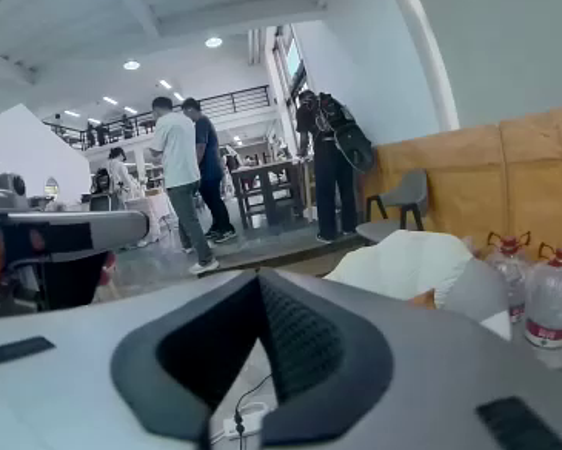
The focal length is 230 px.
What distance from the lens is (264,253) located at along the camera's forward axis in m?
2.37

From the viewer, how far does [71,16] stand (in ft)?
3.61

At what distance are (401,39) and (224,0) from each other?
6.234ft

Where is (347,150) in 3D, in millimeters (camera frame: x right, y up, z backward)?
(596, 632, -1949)

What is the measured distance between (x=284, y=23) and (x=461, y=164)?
93.60 inches

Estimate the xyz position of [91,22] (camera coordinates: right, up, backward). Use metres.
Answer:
(-1.964, 1.942, -1.305)

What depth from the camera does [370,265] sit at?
48.12 inches

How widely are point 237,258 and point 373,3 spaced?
2.60 metres

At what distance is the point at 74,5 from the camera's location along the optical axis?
99.5cm

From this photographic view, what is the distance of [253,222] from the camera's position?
129.42 inches

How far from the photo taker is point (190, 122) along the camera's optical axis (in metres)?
1.90

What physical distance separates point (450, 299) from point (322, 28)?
117.12 inches

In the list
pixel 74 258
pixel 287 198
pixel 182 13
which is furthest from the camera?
pixel 287 198

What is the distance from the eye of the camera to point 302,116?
195.1 centimetres

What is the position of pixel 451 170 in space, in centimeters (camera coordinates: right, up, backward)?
(106.4, 27.3, -126.5)

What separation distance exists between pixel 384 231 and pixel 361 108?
133.1cm

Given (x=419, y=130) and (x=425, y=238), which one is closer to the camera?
(x=425, y=238)

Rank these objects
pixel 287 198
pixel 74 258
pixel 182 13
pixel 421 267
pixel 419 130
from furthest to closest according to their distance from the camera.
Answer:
pixel 287 198 → pixel 182 13 → pixel 419 130 → pixel 421 267 → pixel 74 258

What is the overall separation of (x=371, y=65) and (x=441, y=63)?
0.67m

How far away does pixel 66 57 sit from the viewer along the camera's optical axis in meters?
1.64

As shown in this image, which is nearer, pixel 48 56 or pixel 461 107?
pixel 461 107

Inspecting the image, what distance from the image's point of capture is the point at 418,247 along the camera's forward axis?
1103 mm
